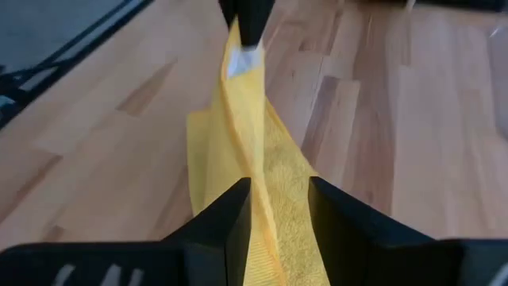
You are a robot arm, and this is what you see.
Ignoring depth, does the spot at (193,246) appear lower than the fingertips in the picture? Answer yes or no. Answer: yes
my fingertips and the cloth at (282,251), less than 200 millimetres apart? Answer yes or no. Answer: yes
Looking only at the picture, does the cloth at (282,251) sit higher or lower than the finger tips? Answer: lower
